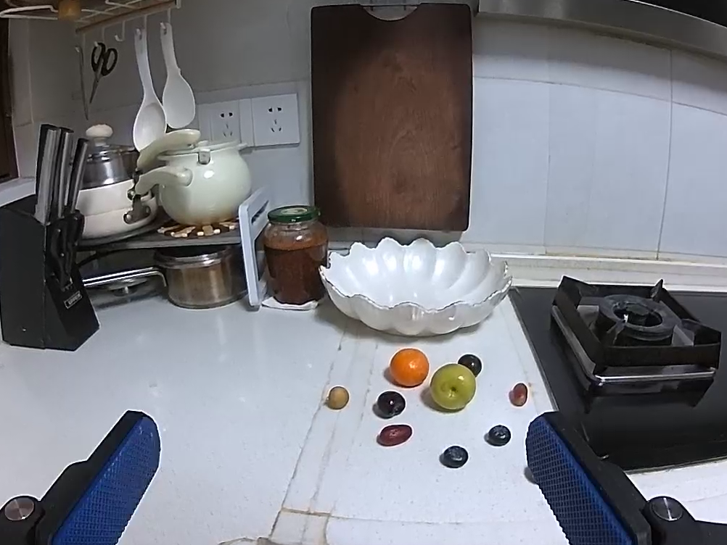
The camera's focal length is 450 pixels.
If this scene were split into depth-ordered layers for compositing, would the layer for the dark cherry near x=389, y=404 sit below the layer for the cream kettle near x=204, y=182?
no

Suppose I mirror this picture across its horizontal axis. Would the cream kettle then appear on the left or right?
left

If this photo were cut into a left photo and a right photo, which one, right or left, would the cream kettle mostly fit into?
left

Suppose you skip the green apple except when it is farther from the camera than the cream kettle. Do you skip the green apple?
yes

